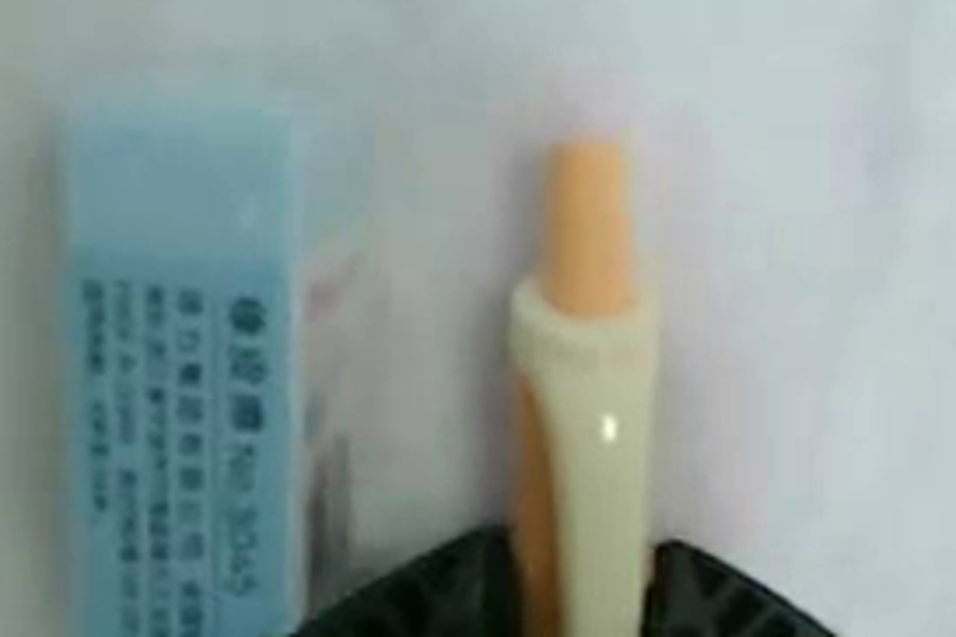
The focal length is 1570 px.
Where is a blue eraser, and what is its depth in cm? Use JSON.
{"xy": [197, 411], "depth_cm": 12.0}
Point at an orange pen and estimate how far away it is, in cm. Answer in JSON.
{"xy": [583, 470], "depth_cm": 13.1}
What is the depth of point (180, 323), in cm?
11.8
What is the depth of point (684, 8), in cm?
12.3
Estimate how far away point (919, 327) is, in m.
0.130
